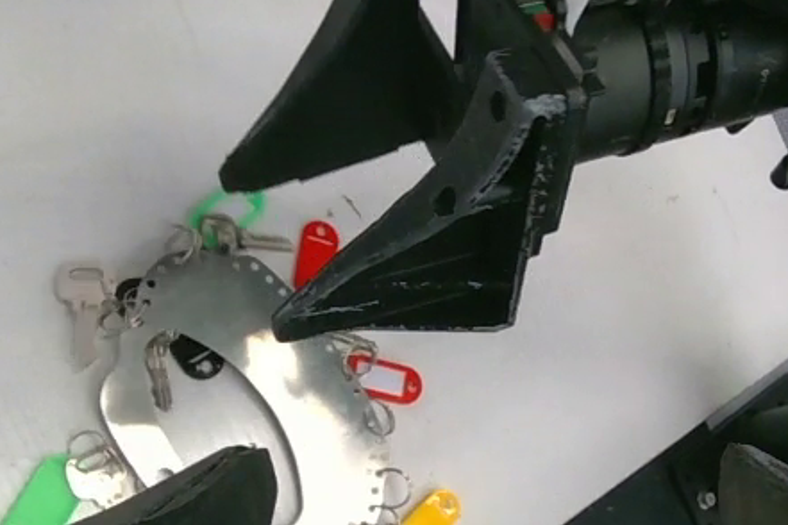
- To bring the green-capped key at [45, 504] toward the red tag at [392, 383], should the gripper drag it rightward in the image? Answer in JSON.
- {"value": "yes"}
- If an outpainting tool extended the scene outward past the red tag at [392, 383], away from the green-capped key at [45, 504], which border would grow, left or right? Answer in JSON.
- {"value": "right"}
